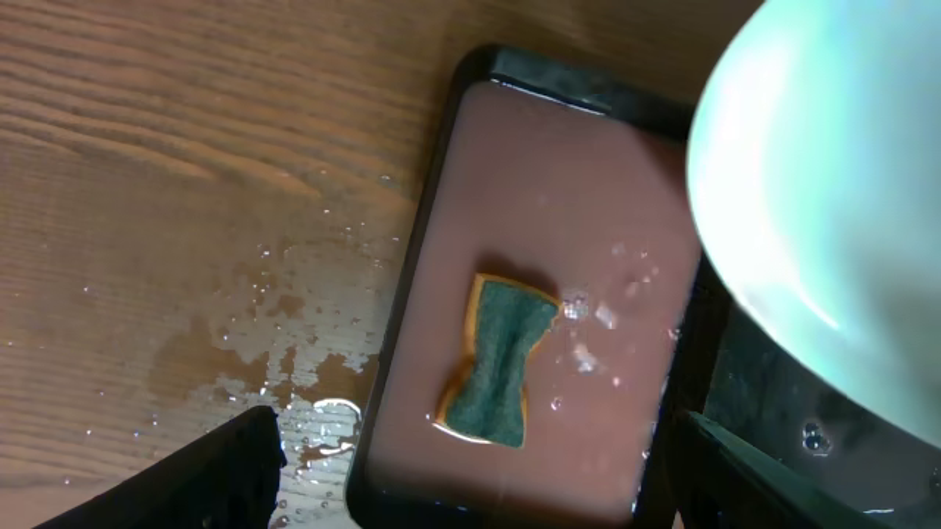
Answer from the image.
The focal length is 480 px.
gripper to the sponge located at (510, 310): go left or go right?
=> right
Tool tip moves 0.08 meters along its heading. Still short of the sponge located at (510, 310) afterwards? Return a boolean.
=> True
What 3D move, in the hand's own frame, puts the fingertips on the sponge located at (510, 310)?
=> 0.021 meters right, 0.070 meters down and 0.162 meters forward
